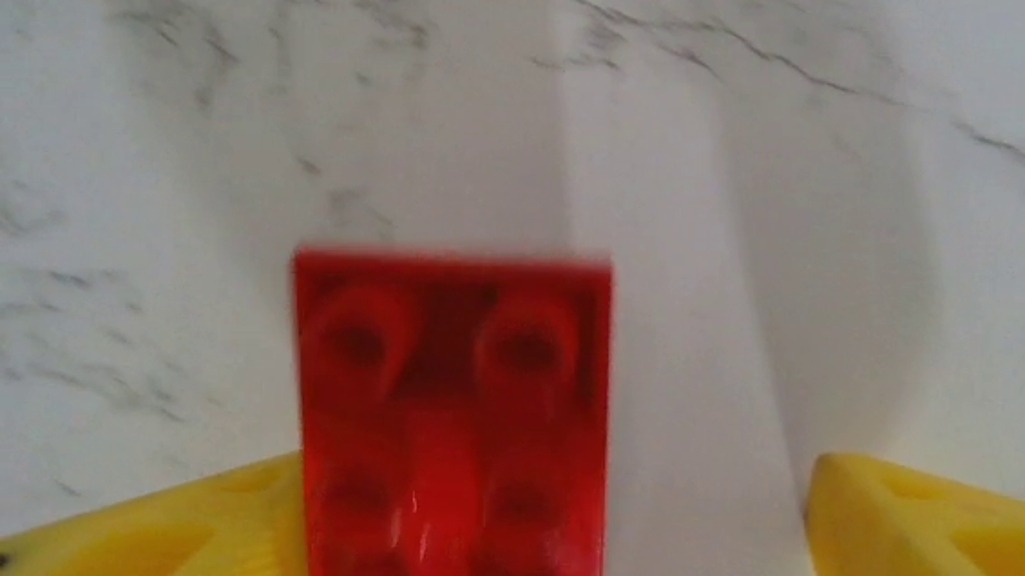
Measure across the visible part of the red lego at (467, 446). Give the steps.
Actual size ≈ 3.3 cm
Endpoints: (305, 446), (605, 446)
Size in pixels = 605 - 305 = 300 px
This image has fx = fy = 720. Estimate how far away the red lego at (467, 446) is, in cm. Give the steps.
Distance from the camera = focal length · actual size / size in pixels = 720 · 3.3 / 300 = 7.9 cm
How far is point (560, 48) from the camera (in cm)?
11.2
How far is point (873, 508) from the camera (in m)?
0.079
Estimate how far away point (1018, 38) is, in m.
0.107
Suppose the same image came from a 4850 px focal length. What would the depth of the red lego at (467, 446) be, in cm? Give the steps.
Distance from the camera = focal length · actual size / size in pixels = 4850 · 3.3 / 300 = 53.4 cm
